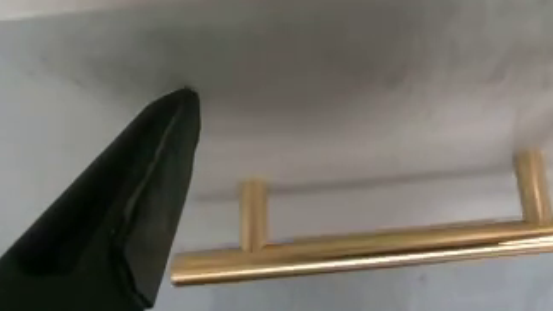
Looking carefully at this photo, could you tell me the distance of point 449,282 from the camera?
1.975 ft

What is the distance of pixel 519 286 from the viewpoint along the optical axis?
58.0 cm

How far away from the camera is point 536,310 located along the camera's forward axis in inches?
22.38

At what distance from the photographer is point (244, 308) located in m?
0.664

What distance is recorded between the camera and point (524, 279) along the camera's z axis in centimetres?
58.0

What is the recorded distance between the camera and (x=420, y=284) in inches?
24.03

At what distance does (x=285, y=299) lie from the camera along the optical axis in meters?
0.653
